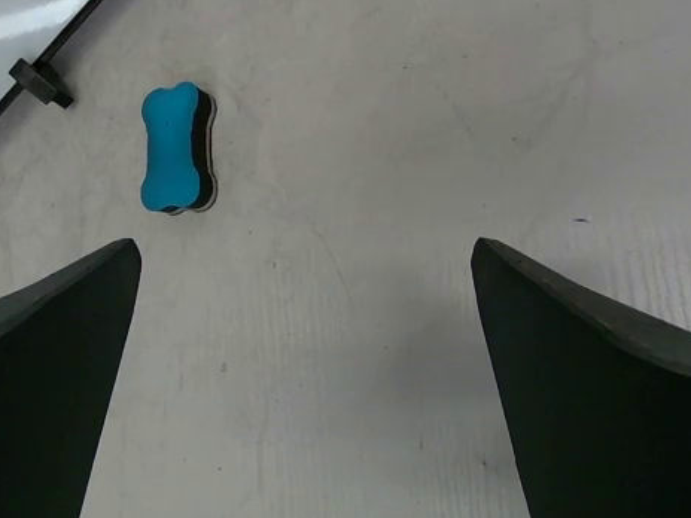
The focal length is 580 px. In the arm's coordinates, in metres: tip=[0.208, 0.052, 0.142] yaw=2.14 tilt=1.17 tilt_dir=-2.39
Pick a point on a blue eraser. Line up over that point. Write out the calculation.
Blue eraser: at (179, 183)
Where the gripper would land: (424, 287)
Error right in the picture ~ -0.125 m
Error up in the picture ~ 0.059 m
Picture right, in the arm's axes = (cos(yaw), sin(yaw)) = (cos(2.14), sin(2.14)) = (-0.539, 0.842)
Picture up, in the arm's axes = (-sin(yaw), cos(yaw)) = (-0.842, -0.539)
Move = error right * picture right + error up * picture up = -0.125 * (-0.539, 0.842) + 0.059 * (-0.842, -0.539) = (0.018, -0.137) m
New position = tip + move = (0.208, 0.052) + (0.018, -0.137) = (0.226, -0.085) m
Length of the move = sqrt(0.018**2 + (-0.137)**2) = 0.138 m
Lined up before moving (within 0.02 m)? 0.138 >= 0.02, so no
